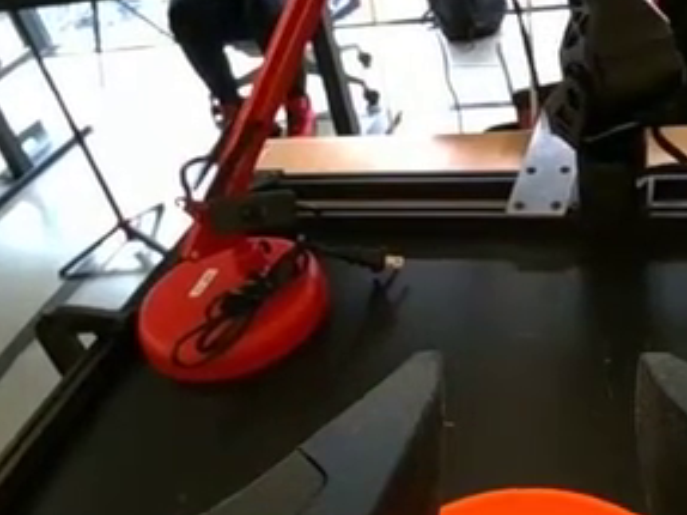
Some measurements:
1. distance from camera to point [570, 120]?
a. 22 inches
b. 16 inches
a
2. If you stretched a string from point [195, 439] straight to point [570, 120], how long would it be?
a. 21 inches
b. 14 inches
b
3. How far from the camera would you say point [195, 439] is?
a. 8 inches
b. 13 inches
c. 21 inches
c
